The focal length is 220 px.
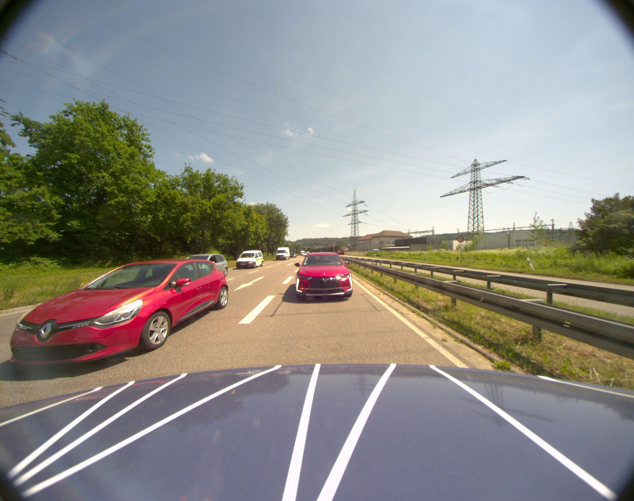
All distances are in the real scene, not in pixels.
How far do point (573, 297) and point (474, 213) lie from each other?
61459mm

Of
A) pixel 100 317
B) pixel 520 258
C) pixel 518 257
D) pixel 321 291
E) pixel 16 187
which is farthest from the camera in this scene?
pixel 520 258

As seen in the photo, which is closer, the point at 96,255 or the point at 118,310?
the point at 118,310

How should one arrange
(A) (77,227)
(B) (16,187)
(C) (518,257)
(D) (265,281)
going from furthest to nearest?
(C) (518,257) → (A) (77,227) → (B) (16,187) → (D) (265,281)

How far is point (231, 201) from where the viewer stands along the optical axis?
2442cm

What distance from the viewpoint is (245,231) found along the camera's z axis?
32.7m

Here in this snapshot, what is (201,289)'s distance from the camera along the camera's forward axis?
5.23 metres

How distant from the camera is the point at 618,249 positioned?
17.5 metres

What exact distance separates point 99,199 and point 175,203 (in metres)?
6.35

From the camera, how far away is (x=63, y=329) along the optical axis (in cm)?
295

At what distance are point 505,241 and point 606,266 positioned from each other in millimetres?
23094

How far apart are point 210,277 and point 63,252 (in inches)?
842

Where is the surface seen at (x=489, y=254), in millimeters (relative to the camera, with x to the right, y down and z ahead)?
(20433, 183, 26498)

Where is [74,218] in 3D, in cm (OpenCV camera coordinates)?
(-2004, -287, 1832)

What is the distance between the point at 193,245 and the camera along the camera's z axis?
40822 mm

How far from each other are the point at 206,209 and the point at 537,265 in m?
29.0

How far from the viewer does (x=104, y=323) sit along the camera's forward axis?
309 cm

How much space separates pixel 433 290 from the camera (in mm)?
5404

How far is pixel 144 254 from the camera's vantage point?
29152mm

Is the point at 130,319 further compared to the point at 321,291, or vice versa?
the point at 321,291

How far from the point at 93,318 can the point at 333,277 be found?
17.2 ft

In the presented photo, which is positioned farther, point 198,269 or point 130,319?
point 198,269

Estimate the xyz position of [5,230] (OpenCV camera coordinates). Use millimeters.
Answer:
(-19258, -1400, 13733)
